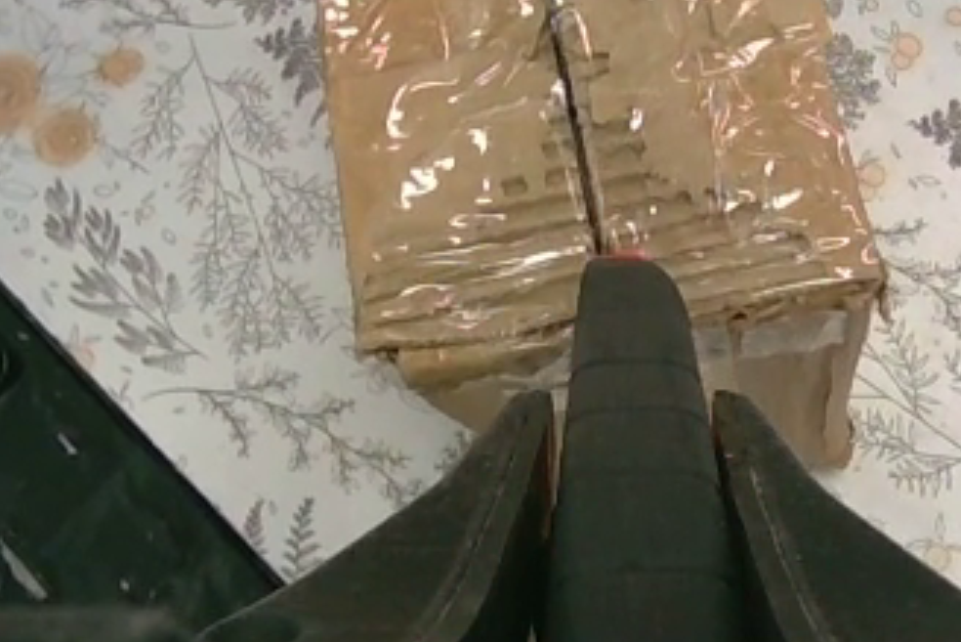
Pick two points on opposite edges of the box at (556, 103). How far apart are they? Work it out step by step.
Physical size ≈ 10.3 cm
Opposite edges: (334, 153), (824, 44)
Size in the image = √((824 - 334)² + (153 - 44)²) = 502 px
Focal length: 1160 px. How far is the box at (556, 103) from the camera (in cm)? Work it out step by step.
Depth = focal length · physical size / size in the image = 1160 · 10.3 / 502 = 23.8 cm
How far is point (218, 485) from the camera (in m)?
0.45
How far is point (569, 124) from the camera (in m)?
0.24
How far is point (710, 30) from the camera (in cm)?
24.0
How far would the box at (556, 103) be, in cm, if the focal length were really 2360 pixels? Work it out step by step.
Depth = focal length · physical size / size in the image = 2360 · 10.3 / 502 = 48.4 cm
